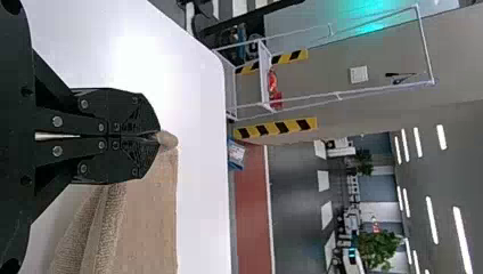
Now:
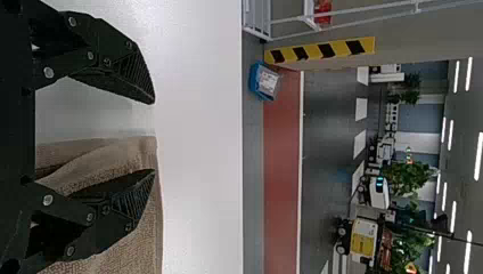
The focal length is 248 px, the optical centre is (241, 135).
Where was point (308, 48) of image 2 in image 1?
[267, 126]
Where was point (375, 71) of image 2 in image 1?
[330, 146]
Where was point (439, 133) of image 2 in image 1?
[397, 201]
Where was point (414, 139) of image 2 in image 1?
[376, 209]
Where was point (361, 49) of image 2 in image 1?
[308, 126]
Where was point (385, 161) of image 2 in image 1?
[354, 231]
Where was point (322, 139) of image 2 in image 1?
[290, 209]
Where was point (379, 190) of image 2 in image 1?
[353, 261]
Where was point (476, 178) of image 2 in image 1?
[436, 242]
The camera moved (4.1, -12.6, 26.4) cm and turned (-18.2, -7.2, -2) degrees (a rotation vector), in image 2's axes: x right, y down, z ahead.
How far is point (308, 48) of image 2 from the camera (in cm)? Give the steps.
Same point in image 1: (267, 126)
Lens distortion: small
With the camera's turn undone = (267, 126) rotated by (18.2, 7.2, 2) degrees = (304, 44)
Parallax in x = 304 - 308 = -4 px, too small to triangulate
Depth ~ 178.6 cm
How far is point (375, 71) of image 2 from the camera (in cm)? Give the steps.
Same point in image 1: (330, 146)
Lens distortion: small
With the camera's turn undone = (330, 146) rotated by (18.2, 7.2, 2) degrees = (372, 68)
Parallax in x = 372 - 375 = -3 px, too small to triangulate
Depth ~ 790.6 cm
